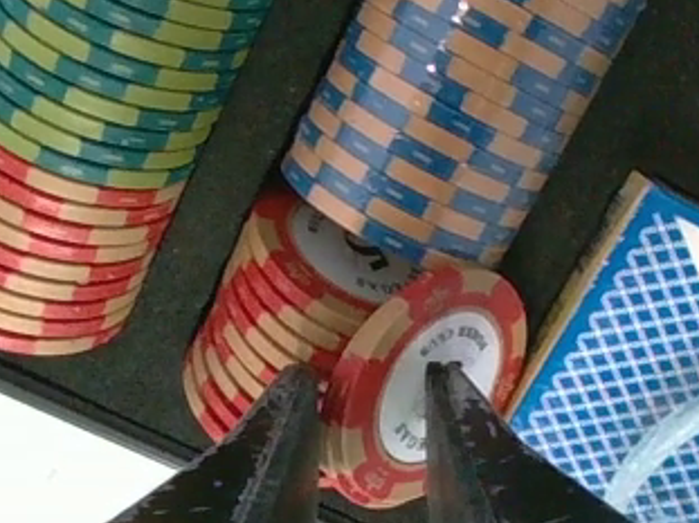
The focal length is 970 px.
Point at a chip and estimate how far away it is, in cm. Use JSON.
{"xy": [450, 322], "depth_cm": 14.4}
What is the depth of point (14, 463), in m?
0.23
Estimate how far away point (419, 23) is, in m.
0.14
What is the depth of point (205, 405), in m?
0.16
